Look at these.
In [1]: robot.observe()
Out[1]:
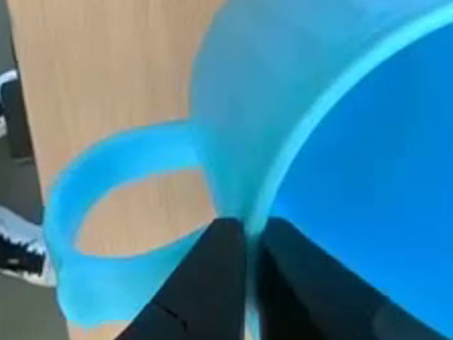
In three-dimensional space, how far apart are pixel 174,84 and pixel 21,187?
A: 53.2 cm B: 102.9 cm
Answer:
B: 102.9 cm
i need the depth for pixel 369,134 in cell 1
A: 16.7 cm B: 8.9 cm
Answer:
A: 16.7 cm
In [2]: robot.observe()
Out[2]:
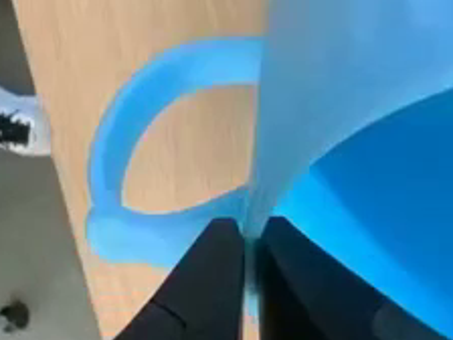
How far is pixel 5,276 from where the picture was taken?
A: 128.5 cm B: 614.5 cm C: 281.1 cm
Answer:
A: 128.5 cm
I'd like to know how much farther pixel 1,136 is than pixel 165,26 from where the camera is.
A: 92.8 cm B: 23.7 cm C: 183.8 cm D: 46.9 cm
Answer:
A: 92.8 cm
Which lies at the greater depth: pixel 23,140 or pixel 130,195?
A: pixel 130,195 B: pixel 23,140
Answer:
B: pixel 23,140
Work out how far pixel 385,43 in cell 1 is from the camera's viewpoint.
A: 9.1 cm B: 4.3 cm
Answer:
A: 9.1 cm
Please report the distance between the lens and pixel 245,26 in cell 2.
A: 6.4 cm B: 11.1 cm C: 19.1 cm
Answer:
C: 19.1 cm
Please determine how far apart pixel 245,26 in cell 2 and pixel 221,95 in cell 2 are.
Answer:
2.2 cm.
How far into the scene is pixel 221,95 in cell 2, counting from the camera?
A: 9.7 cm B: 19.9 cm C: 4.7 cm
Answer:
B: 19.9 cm
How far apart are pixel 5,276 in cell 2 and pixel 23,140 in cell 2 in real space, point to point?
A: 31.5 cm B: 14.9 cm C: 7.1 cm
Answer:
A: 31.5 cm
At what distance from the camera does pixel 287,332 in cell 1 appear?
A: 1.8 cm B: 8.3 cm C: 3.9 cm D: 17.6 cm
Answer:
B: 8.3 cm
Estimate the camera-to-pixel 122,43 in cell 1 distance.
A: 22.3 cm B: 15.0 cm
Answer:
A: 22.3 cm
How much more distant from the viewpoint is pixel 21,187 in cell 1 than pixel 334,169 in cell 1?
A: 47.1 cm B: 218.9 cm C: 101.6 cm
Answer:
C: 101.6 cm
